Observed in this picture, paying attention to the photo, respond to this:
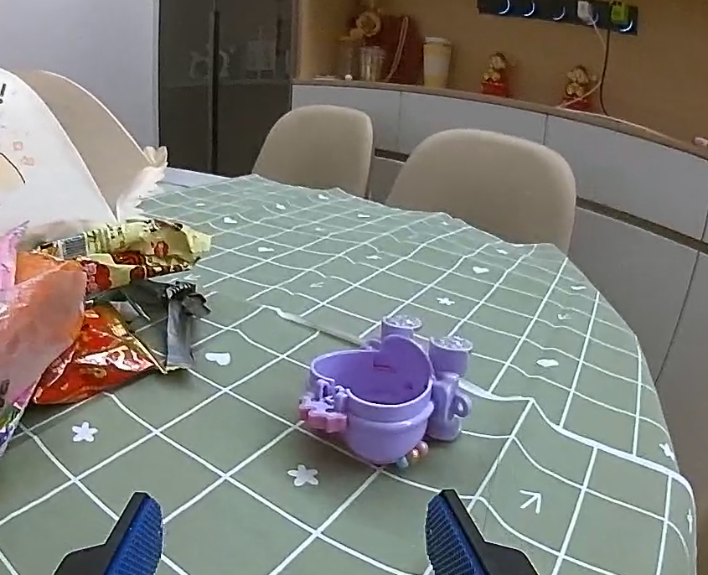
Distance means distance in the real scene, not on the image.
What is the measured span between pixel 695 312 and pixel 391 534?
1.085 metres

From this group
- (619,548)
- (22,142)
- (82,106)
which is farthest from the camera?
(82,106)

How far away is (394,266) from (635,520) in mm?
325

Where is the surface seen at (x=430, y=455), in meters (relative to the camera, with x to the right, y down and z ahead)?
(0.037, 0.078, 0.235)

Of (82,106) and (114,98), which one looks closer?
(82,106)

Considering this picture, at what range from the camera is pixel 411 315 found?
38.8 centimetres

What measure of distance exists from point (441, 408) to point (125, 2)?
2.270 metres

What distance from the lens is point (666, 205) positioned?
0.989 m

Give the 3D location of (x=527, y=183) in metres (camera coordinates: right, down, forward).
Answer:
(0.324, -0.200, 0.924)

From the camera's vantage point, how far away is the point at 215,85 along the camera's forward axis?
1830mm

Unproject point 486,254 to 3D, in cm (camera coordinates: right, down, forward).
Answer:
(14.7, -3.9, 56.6)

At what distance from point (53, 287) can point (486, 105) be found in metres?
1.218

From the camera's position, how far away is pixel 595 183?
109.0 centimetres

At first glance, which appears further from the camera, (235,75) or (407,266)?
(235,75)

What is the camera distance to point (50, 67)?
1.685 m

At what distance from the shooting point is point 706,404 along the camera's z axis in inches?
38.37

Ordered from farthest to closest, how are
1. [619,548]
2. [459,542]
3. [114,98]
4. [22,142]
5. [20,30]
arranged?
[114,98], [20,30], [22,142], [619,548], [459,542]

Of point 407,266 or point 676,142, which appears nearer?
point 407,266

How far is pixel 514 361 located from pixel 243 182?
23.47 inches

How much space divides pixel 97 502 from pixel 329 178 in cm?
114.1

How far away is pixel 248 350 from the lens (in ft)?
1.031

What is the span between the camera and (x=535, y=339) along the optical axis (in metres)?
0.374

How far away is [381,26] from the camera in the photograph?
160.1 cm
